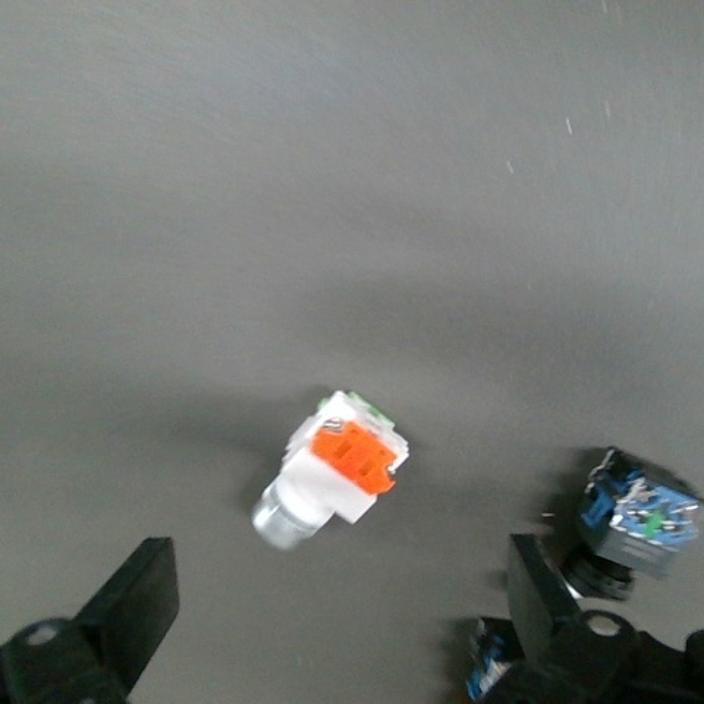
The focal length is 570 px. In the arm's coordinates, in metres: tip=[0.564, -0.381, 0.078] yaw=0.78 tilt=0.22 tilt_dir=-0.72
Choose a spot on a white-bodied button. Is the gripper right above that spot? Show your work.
White-bodied button: pixel (333, 473)
Where the gripper would land: (350, 476)
Gap right in the image ~ -0.006 m
Gap up in the image ~ 0.001 m
Image right, in the arm's axes = (cos(yaw), sin(yaw)) = (cos(0.78), sin(0.78)) = (0.711, 0.703)
Image up, in the arm's axes = (-sin(yaw), cos(yaw)) = (-0.703, 0.711)
Move = gap right * image right + gap up * image up = -0.006 * (0.711, 0.703) + 0.001 * (-0.703, 0.711) = (-0.005, -0.004) m
Goal = tip + move = (0.564, -0.381) + (-0.005, -0.004) = (0.559, -0.385) m
Length of the move = sqrt((-0.005)**2 + (-0.004)**2) = 0.006 m
Lined up (within 0.02 m)? 0.006 < 0.02, so yes
